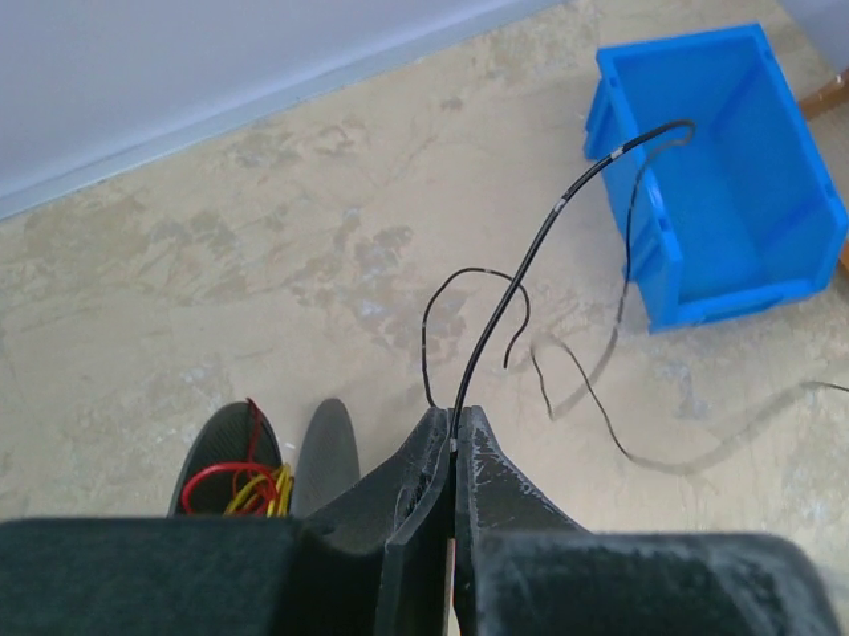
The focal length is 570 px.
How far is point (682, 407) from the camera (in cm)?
51.1
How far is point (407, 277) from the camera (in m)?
0.54
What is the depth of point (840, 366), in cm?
52.6
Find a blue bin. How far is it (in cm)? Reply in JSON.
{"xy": [739, 215], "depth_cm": 56.2}
